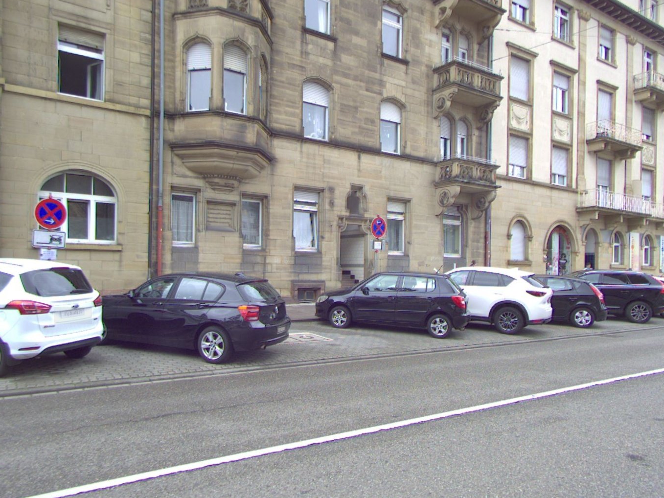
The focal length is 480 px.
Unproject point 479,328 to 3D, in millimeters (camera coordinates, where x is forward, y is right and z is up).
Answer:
(13220, 3882, -2029)

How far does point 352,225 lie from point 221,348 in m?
11.9

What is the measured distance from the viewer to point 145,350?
822 centimetres

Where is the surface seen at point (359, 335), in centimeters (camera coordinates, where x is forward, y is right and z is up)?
(1094, 59, -188)

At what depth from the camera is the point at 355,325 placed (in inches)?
485

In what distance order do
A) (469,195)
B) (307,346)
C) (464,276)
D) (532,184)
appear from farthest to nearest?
(532,184) → (469,195) → (464,276) → (307,346)

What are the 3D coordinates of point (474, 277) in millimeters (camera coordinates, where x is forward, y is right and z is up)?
(13712, 3866, -752)

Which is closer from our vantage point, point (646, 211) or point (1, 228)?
point (1, 228)

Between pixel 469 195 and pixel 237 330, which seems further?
pixel 469 195

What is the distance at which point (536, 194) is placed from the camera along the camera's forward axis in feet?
81.2

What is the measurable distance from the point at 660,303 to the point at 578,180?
37.2 feet

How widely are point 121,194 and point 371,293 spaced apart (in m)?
7.27

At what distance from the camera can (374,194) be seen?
725 inches

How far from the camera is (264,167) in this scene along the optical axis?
1563cm

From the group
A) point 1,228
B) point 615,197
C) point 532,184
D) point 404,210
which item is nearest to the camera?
point 1,228

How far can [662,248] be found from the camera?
1301 inches

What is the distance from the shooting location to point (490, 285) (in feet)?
43.8

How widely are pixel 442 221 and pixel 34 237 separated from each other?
663 inches

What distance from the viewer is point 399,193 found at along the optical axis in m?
19.2

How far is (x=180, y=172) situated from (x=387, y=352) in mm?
8126

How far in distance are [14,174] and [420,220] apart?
14275mm

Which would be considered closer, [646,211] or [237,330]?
[237,330]

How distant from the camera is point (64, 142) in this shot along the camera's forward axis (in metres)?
12.0
